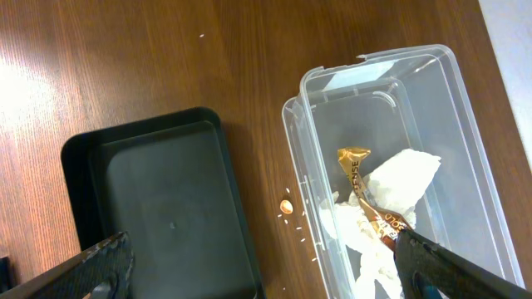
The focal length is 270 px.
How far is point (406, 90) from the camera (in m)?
0.39
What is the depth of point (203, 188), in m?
0.36
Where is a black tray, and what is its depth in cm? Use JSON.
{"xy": [148, 170], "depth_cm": 35.2}
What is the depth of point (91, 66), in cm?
35.8
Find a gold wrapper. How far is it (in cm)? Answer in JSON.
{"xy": [388, 223], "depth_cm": 33.5}
